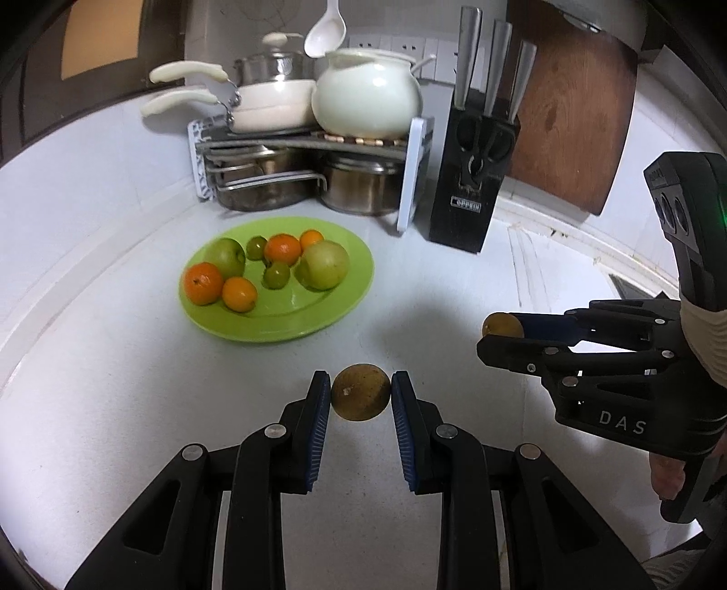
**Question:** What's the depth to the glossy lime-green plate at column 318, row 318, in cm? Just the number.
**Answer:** 24.5

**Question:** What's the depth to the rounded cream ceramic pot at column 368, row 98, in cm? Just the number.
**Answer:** 26.9

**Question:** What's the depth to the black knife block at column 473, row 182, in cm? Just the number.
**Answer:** 32.0

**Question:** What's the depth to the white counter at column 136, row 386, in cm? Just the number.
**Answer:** 18.8

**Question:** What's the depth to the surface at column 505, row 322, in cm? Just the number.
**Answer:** 15.2

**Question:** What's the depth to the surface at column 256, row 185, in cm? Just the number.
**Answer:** 35.4

